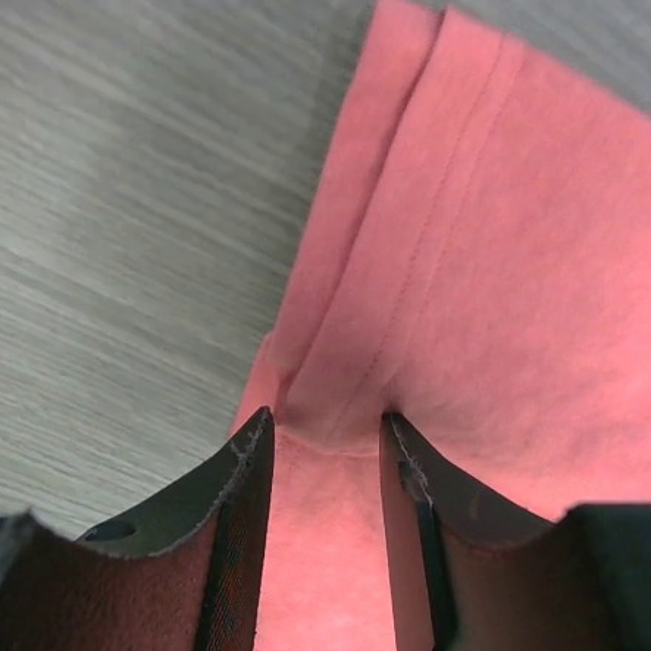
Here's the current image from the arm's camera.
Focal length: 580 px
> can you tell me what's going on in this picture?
a dark two-fingered gripper is positioned at the folded edge of a salmon-coloured cloth lying on a grey, wood-grain surface.
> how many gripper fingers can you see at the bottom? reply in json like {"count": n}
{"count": 2}
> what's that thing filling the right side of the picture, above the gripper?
it's a piece of pinkish-red fabric with a stitched hem.
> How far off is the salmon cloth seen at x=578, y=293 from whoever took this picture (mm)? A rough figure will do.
~158 millimeters
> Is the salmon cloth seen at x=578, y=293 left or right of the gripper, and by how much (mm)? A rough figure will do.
68 millimeters to the right
